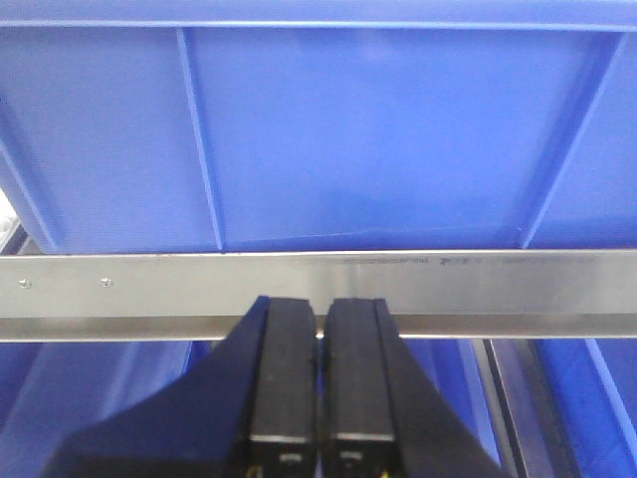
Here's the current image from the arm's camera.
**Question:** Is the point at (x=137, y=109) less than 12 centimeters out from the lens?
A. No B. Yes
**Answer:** A.

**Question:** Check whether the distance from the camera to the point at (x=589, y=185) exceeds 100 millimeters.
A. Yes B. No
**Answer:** A.

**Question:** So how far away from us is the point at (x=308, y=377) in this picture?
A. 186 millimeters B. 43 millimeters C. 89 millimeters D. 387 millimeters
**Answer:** C.

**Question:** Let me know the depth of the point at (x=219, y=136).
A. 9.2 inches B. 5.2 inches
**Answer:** A.

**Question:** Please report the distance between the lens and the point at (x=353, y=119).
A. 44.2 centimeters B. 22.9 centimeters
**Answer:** B.

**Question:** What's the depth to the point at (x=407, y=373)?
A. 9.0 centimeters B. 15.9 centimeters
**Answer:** A.

